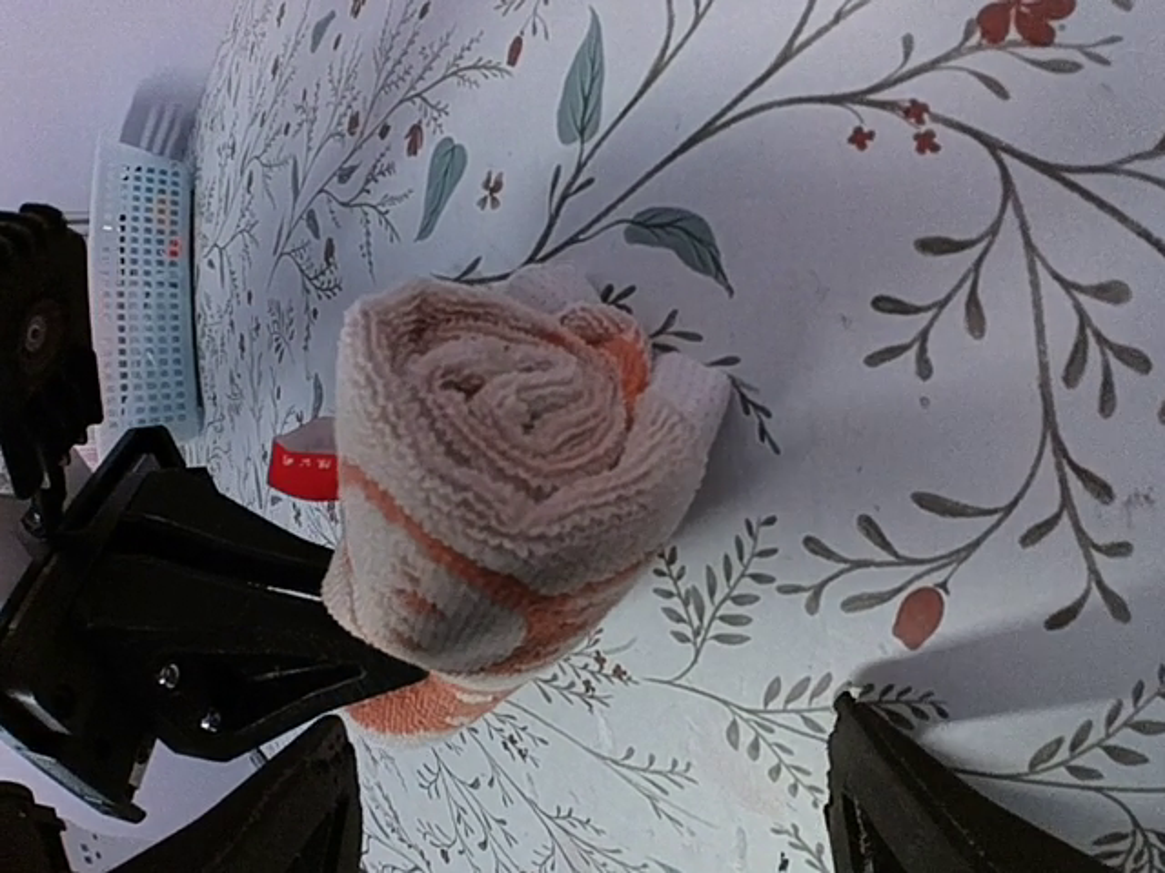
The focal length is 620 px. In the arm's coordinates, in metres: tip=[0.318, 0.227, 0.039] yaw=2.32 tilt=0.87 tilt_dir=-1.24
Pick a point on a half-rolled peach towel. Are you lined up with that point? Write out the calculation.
Half-rolled peach towel: at (523, 453)
Spot straight below the gripper: (713, 679)
Offset right in the image ~ -0.003 m
Offset up in the image ~ 0.051 m
Image right, in the arm's axes = (cos(yaw), sin(yaw)) = (cos(2.32), sin(2.32)) = (-0.681, 0.732)
Image up, in the arm's axes = (-sin(yaw), cos(yaw)) = (-0.732, -0.681)
Move = offset right * image right + offset up * image up = -0.003 * (-0.681, 0.732) + 0.051 * (-0.732, -0.681) = (-0.035, -0.037) m
New position = tip + move = (0.318, 0.227) + (-0.035, -0.037) = (0.283, 0.190) m
Length of the move = sqrt((-0.035)**2 + (-0.037)**2) = 0.051 m
Lined up (within 0.02 m)? 0.051 >= 0.02, so no
